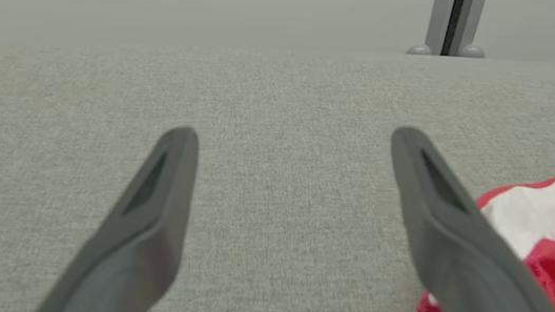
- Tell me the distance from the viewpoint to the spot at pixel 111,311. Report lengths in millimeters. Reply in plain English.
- The distance from the camera to the spot at pixel 111,311 is 68 mm.
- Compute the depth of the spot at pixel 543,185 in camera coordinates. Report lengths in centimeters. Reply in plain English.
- The spot at pixel 543,185 is at a depth of 26.5 cm.
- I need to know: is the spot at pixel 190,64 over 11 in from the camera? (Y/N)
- Y
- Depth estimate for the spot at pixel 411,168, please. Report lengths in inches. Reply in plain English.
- The spot at pixel 411,168 is at a depth of 3.6 in.
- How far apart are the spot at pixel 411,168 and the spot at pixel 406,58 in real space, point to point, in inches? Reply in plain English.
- The real-world distance between the spot at pixel 411,168 and the spot at pixel 406,58 is approximately 14.6 in.
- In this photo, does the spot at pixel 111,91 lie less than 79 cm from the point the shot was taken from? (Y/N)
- Y
